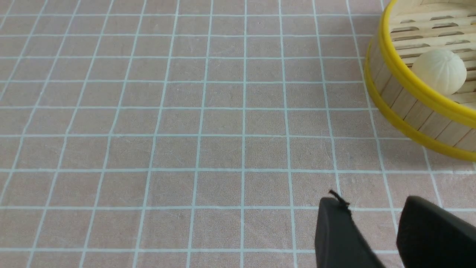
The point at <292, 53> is 0.0 centimeters above the tabletop.
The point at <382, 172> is 0.0 centimeters above the tabletop.
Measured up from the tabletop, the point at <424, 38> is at 2.9 centimeters.
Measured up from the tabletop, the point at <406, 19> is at 3.0 centimeters.
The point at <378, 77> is 2.9 centimeters above the tabletop.
